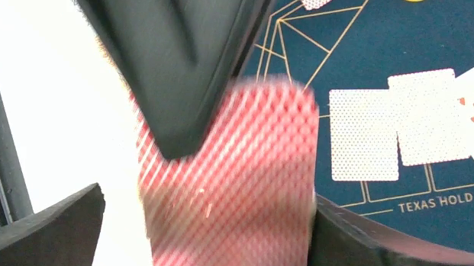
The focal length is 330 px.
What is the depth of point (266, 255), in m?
0.12
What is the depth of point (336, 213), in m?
0.10
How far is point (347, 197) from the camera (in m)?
0.31
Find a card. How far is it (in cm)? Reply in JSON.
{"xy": [363, 115], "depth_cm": 31.8}
